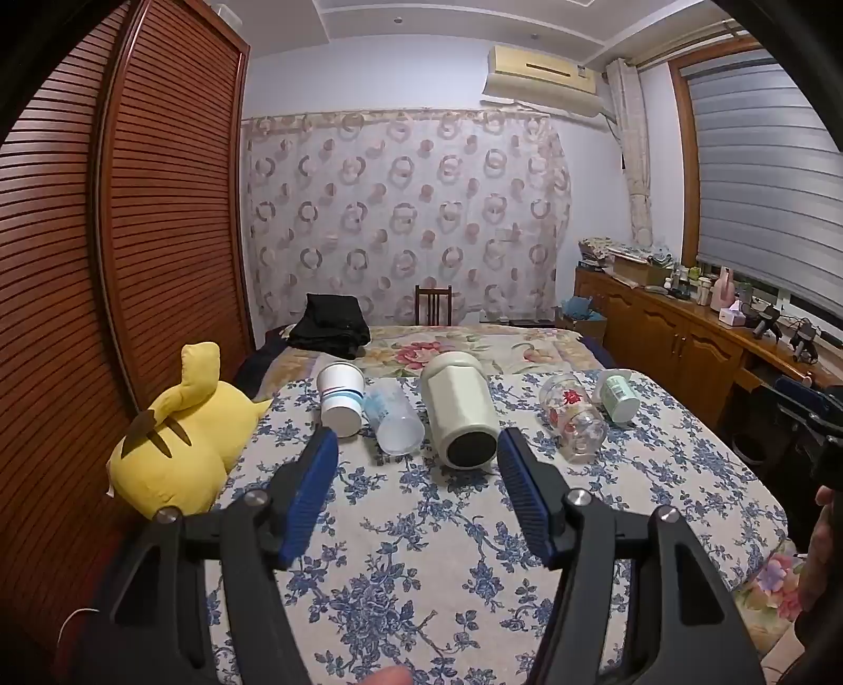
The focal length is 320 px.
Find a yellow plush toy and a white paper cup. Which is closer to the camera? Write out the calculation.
Yellow plush toy: pixel (177, 452), depth ≈ 45.6 cm
White paper cup: pixel (341, 379), depth ≈ 40.9 cm
Comparison: 40.9 < 45.6
Closer: white paper cup
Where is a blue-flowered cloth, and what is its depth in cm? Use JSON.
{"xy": [420, 571], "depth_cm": 22.0}
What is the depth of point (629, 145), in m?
1.54
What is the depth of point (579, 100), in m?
1.56
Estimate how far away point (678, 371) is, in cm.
119.7
